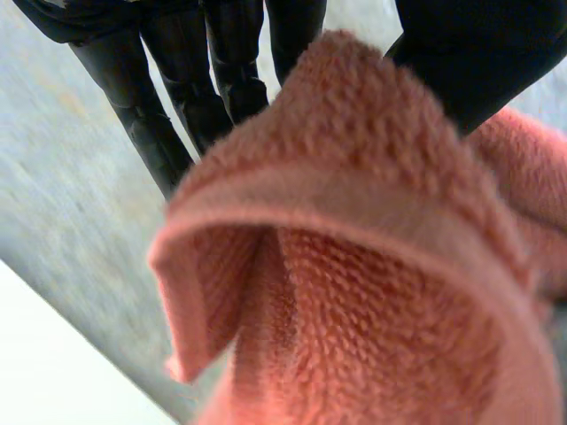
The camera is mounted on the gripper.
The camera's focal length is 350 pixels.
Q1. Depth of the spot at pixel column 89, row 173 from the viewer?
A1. 0.495 m.

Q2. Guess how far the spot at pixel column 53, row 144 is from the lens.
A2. 0.492 m.

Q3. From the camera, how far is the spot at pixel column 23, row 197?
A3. 0.487 m.

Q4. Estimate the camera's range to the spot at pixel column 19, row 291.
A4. 0.478 m.

